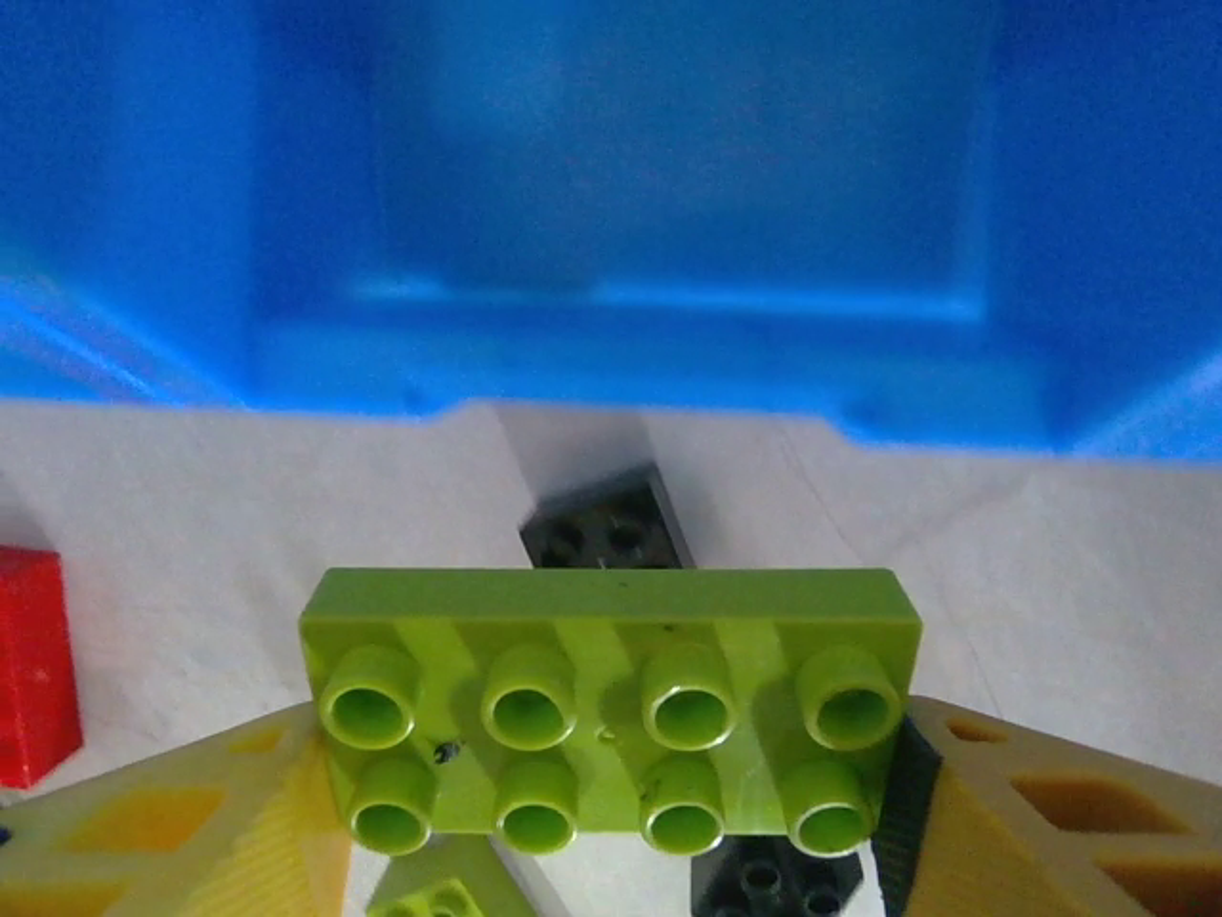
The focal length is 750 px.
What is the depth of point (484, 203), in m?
0.16
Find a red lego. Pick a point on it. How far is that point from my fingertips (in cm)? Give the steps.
Where the fingertips would meet: pixel (614, 744), depth ≈ 9.3 cm
Red lego: pixel (41, 715), depth ≈ 20.6 cm
Forward = object depth - fingertip depth = 20.6 - 9.3 = 11.3 cm
Right of the fingertips ≈ -15.7 cm
Down from the fingertips ≈ 3.5 cm
Straight-line distance = √(forward² + right² + down²) = √(11.3² + (-15.7)² + 3.5²) = 19.7 cm
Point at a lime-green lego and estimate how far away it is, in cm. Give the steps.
Location: (684, 707)
Opposite edges: (319, 712), (902, 712)
Size in pixels = 902 - 319 = 583 px
True size ≈ 5.8 cm
Depth = focal length × true size / size in pixels = 750 × 5.8 / 583 = 7.5 cm
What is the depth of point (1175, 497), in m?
0.17
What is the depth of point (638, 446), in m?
0.18
